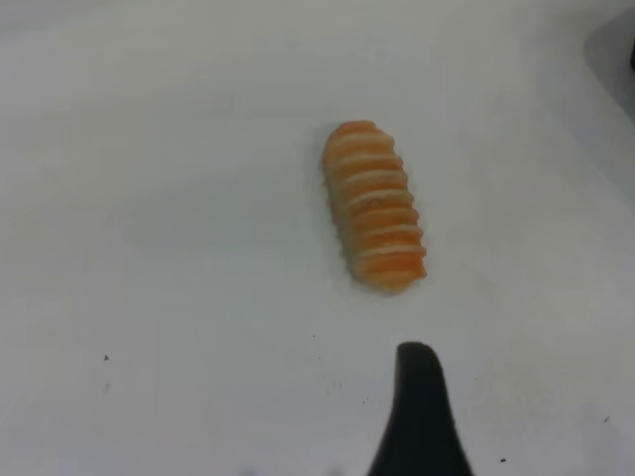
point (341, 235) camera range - 0.50 m
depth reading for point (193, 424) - 0.43 m
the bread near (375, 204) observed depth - 0.47 m
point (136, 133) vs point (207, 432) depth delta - 0.09 m
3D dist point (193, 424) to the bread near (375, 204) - 0.21 m
